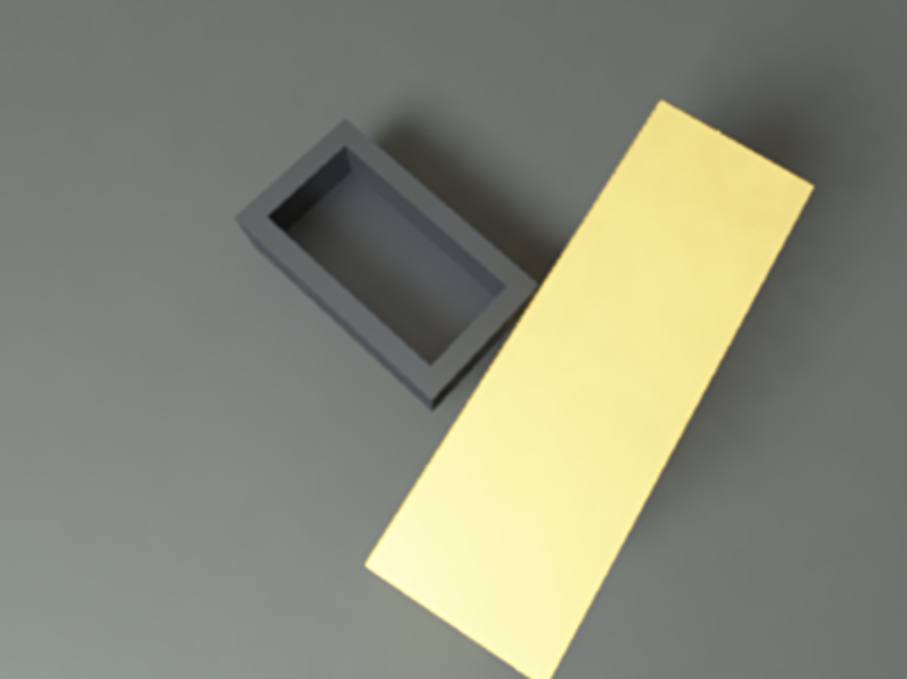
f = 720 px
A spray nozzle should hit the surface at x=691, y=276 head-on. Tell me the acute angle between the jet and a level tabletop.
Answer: around 90°
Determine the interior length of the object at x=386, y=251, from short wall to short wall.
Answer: around 0.087 m
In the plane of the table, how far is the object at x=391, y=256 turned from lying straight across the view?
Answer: around 43°
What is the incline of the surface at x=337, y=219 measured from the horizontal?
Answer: around 0°
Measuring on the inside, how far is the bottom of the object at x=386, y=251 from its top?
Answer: around 0.023 m
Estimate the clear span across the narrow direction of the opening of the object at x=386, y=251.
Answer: around 0.043 m
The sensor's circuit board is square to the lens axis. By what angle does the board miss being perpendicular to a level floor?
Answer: around 76°
